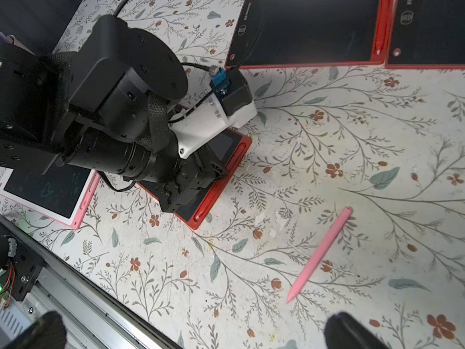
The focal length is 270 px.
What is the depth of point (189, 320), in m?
0.328
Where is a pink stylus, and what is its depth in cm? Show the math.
Position in the image: (346, 212)
Endpoints: (286, 303), (350, 208)
Apparent size = √((350 - 286)² + (303 - 208)²) = 115 px
Real size ≈ 12.0 cm
Distance = focal length · real size / apparent size = 270 · 12.0 / 115 = 28.2 cm
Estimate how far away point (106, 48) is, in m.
0.165
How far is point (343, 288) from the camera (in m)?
0.277
